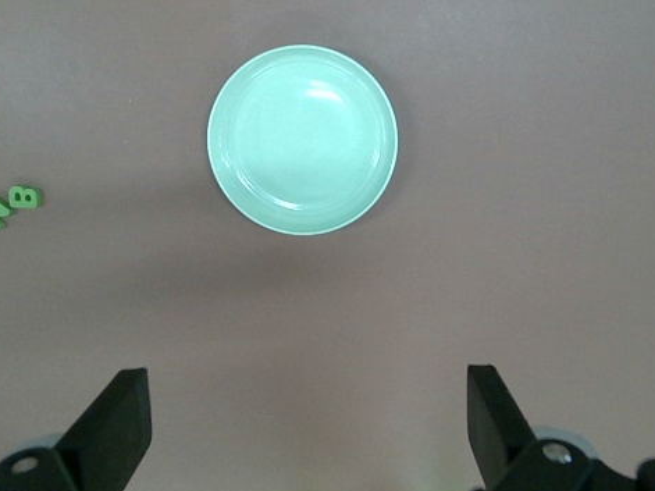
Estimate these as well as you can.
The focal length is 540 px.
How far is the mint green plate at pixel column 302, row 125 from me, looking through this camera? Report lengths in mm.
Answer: 578mm
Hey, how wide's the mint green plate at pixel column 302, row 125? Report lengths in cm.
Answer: 19.7cm
